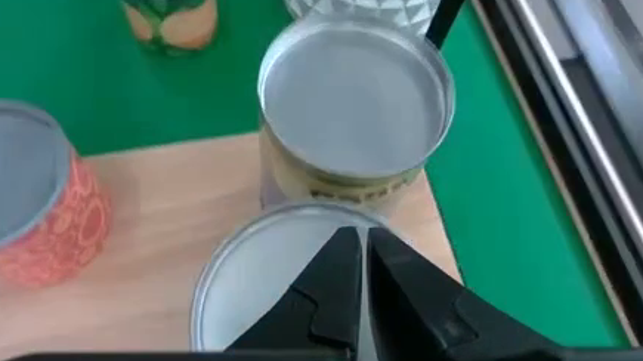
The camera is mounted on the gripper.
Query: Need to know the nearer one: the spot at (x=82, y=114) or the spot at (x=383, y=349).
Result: The spot at (x=383, y=349).
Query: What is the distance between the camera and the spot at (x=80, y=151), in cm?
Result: 29.5 centimetres.
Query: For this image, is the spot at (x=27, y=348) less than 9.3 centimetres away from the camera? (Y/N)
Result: N.
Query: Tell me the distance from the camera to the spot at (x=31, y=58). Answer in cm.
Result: 31.8 centimetres.
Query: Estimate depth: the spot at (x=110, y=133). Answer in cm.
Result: 30.1 centimetres.
